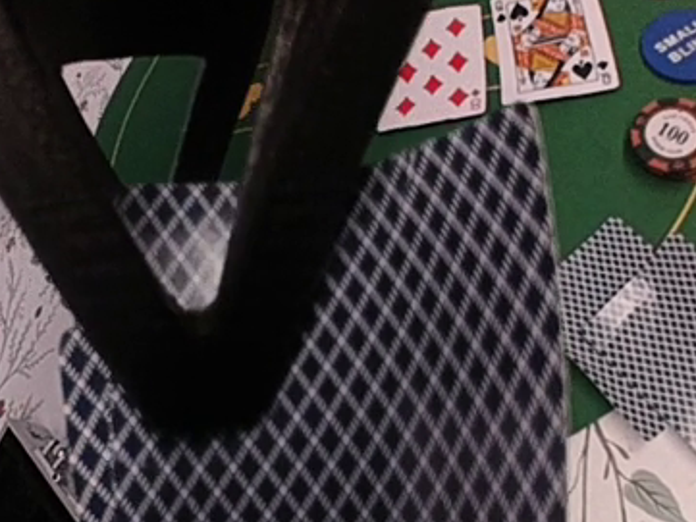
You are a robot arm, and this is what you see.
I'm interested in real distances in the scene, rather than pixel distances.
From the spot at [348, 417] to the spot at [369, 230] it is 2.0 cm.
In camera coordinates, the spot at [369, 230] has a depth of 6.9 cm.
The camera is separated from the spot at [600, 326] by 26.0 cm.
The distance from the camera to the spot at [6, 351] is 45.7 cm.
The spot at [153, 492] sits 6.8 cm from the camera.
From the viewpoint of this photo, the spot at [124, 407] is 6.6 cm away.
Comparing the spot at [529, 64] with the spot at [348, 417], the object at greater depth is the spot at [529, 64].
